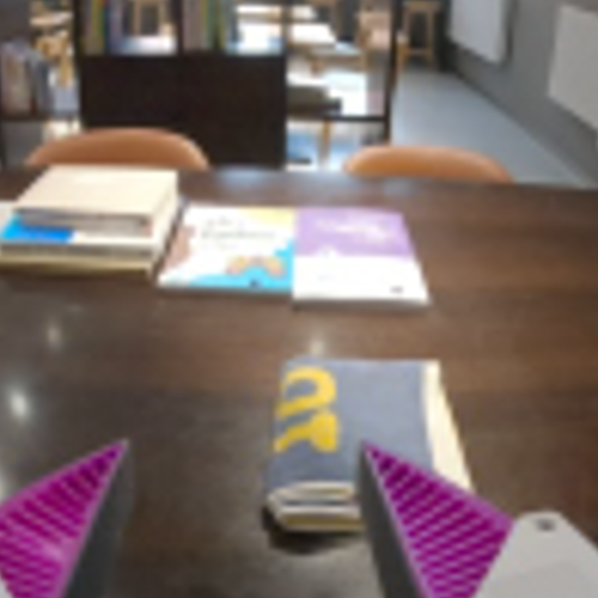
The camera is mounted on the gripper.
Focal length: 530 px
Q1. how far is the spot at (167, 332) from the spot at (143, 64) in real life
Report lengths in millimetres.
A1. Looks like 1348 millimetres.

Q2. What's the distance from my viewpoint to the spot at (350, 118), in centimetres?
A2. Around 181.1 centimetres.

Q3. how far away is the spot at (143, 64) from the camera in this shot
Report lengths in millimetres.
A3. I'd say 1641 millimetres.

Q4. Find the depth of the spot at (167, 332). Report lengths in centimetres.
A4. Close to 65.0 centimetres.

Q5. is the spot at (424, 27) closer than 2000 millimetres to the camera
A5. nope

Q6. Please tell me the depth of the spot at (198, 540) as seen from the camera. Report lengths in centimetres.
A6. Close to 43.2 centimetres.

